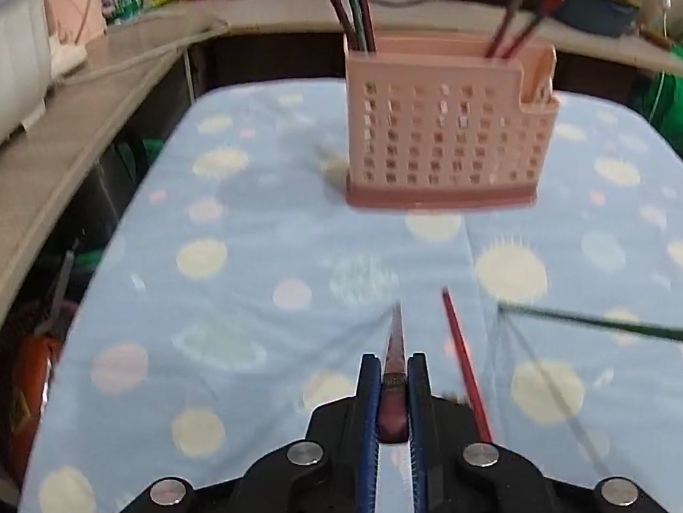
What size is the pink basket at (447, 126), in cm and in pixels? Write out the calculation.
Physical size: about 16.0 cm
Edges: (451, 33), (451, 209)
Apparent size = 209 - 33 = 176 px
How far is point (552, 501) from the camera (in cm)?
6.0
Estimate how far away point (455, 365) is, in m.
0.30
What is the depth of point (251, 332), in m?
0.31
